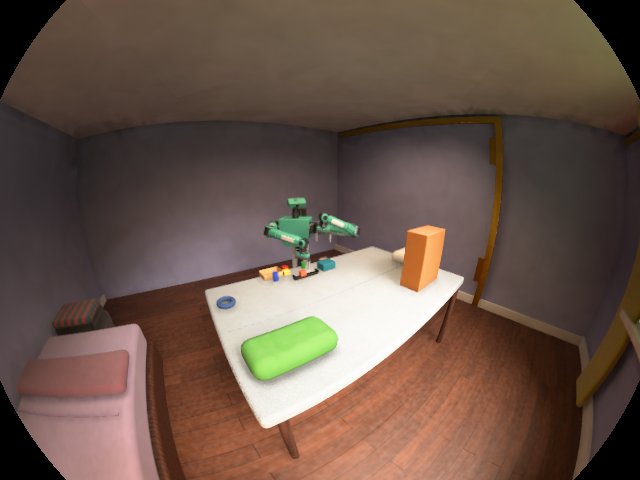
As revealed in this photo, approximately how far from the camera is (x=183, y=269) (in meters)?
3.043

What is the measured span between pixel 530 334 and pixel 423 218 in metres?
2.428

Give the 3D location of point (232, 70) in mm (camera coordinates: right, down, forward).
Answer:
(-805, -1559, 1375)

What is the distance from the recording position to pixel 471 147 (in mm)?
2172

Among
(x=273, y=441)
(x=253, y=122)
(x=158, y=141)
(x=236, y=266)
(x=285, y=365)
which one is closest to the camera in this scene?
(x=285, y=365)

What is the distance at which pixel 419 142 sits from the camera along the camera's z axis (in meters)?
2.824

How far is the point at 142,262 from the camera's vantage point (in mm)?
2569

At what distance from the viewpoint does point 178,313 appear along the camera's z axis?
2276 millimetres

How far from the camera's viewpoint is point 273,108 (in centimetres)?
260.4

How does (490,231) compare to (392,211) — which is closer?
(490,231)

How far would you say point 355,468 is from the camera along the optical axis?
2.438ft

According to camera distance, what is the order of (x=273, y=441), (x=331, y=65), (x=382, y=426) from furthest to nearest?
(x=331, y=65), (x=382, y=426), (x=273, y=441)

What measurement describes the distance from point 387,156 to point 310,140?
5.184 ft

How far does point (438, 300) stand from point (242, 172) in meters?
3.365

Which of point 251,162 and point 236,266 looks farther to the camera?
point 236,266

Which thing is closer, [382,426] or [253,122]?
[382,426]

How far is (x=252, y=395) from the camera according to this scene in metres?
0.675

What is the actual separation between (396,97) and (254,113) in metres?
2.079

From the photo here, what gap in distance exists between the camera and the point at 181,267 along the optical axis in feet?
9.895

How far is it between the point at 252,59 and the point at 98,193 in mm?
3007

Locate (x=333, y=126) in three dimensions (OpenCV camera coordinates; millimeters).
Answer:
(267, -2248, 3752)

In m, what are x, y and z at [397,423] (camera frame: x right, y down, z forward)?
(0.568, 1.346, 1.054)

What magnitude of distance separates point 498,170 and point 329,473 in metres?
3.372
